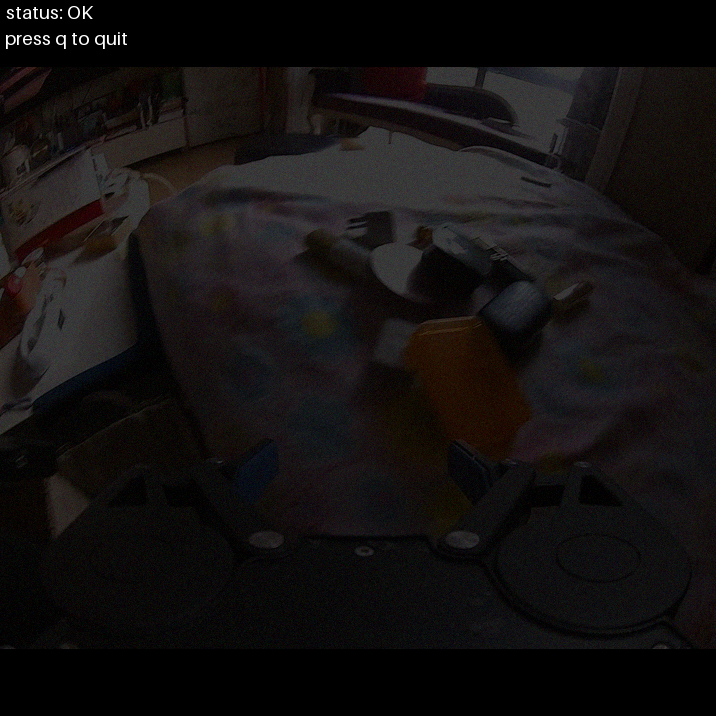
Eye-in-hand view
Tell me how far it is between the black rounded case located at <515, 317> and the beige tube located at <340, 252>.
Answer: 161 mm
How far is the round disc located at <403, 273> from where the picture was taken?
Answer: 264 mm
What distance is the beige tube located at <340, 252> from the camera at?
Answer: 289 mm
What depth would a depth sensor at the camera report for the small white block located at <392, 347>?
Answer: 224 mm
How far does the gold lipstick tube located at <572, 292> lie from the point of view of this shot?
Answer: 296 mm
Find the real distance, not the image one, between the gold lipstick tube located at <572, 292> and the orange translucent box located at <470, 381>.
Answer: 192 mm
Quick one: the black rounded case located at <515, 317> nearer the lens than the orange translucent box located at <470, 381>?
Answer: Nope
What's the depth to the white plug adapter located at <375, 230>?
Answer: 319 mm
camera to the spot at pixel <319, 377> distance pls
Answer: 229 mm
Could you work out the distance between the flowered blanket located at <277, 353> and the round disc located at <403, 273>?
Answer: 118 mm
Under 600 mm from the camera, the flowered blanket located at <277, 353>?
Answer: Yep
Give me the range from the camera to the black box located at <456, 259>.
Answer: 261 mm
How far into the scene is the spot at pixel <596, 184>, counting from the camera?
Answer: 678 mm
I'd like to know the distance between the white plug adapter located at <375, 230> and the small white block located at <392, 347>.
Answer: 156 mm
